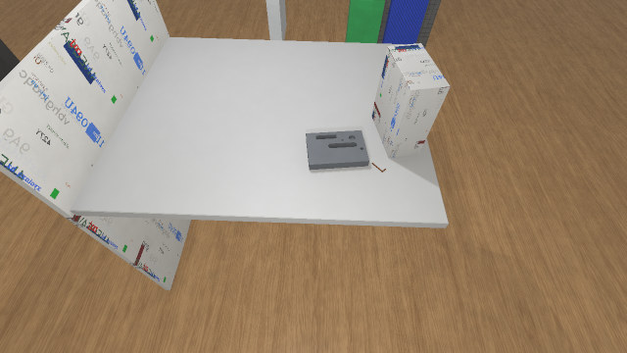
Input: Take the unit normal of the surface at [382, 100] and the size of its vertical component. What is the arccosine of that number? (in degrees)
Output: 90
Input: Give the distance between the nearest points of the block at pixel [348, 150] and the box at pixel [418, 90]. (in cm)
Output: 5.8
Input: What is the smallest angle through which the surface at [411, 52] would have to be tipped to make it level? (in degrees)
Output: 0
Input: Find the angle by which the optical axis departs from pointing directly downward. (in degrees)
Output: 36
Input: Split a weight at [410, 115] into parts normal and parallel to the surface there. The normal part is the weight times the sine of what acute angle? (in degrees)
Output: 0
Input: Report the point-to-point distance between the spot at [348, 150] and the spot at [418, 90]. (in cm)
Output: 25.8
